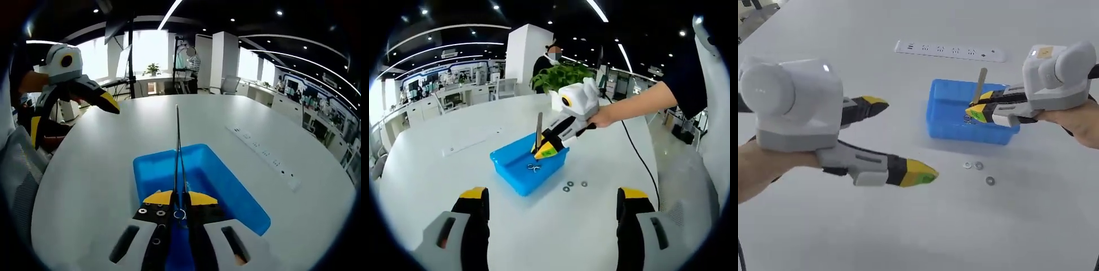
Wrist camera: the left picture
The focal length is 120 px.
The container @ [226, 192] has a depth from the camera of 0.15 m.
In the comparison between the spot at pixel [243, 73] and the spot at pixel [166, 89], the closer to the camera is the spot at pixel [166, 89].
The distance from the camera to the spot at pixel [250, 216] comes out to 0.11 m.
